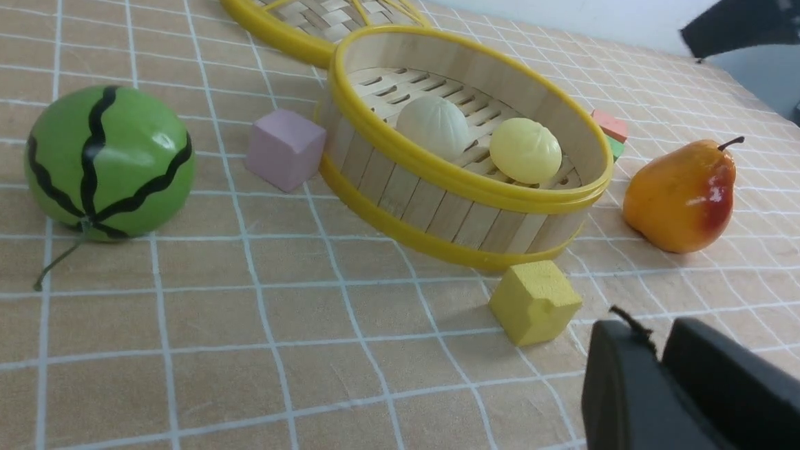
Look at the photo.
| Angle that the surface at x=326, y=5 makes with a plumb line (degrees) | 72 |
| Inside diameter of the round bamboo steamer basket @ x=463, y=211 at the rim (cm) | 21.6 |
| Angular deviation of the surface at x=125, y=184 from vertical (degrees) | 22 |
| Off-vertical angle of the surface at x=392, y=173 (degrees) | 4 |
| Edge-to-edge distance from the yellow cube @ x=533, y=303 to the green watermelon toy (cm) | 18.3 |
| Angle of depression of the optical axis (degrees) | 36 |
